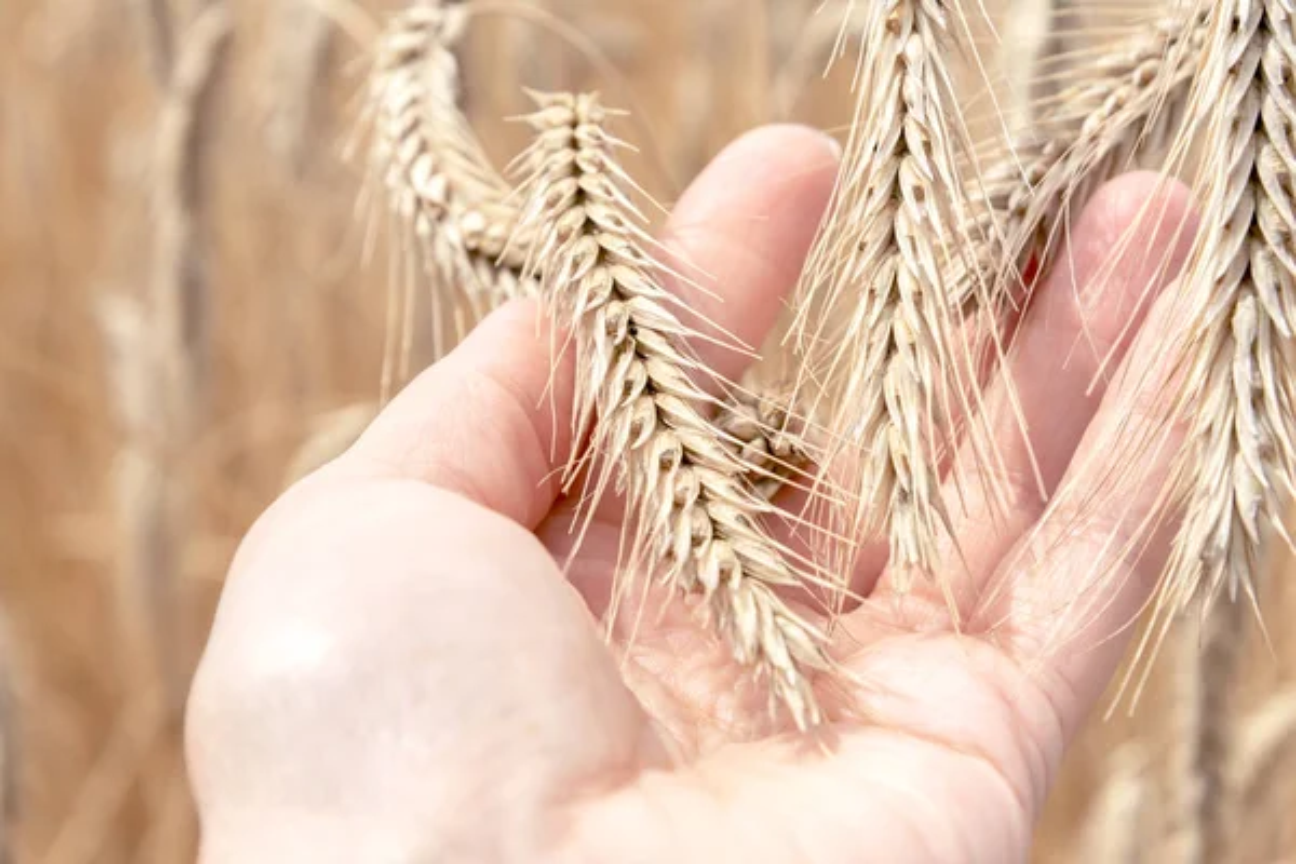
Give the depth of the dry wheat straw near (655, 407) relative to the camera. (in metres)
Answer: 0.255 metres
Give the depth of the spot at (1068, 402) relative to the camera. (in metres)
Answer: 0.294 metres
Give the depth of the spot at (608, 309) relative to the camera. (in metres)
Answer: 0.261 metres
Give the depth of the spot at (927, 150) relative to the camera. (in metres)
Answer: 0.246 metres
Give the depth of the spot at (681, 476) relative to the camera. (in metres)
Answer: 0.250 metres
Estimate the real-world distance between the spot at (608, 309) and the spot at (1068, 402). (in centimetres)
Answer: 7.4 centimetres
